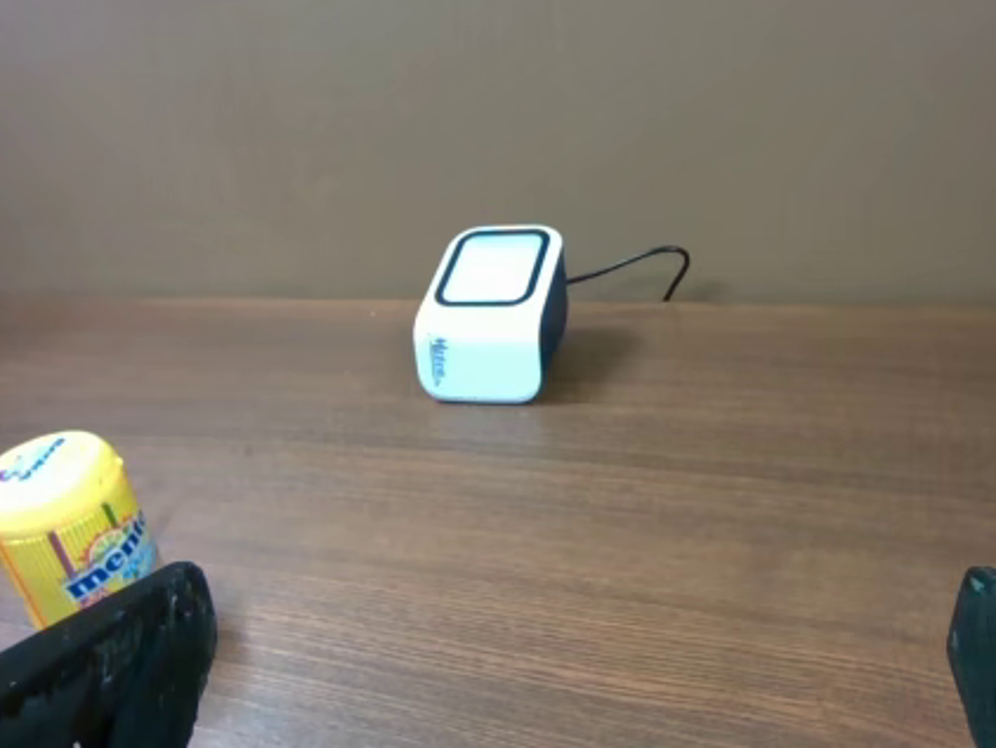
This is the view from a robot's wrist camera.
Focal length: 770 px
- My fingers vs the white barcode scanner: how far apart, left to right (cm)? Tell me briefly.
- My estimate is 6.3 cm left.
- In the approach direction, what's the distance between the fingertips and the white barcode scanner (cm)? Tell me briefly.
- 39.2 cm from the fingertips.
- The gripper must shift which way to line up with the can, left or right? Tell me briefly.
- The can? left.
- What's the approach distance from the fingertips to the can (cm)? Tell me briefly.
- 18.3 cm more.
